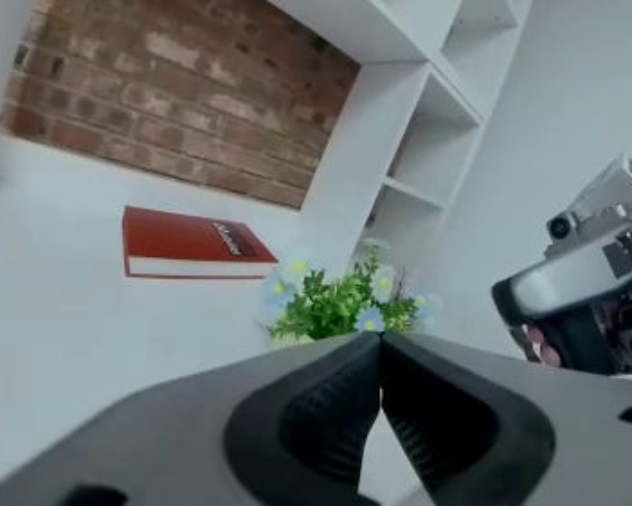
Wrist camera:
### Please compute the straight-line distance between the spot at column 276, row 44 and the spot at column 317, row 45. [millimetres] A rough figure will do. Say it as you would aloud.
One hundred fourteen millimetres

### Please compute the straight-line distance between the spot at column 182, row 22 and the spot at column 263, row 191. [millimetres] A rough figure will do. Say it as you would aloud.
Four hundred fifty-three millimetres

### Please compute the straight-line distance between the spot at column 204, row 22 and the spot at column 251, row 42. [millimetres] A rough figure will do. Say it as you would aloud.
One hundred fifteen millimetres

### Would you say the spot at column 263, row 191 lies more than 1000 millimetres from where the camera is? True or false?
False

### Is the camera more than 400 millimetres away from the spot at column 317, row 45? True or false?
True

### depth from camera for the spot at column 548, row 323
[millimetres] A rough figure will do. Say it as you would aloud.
One hundred twenty-five millimetres

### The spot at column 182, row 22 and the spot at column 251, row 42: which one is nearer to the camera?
The spot at column 182, row 22

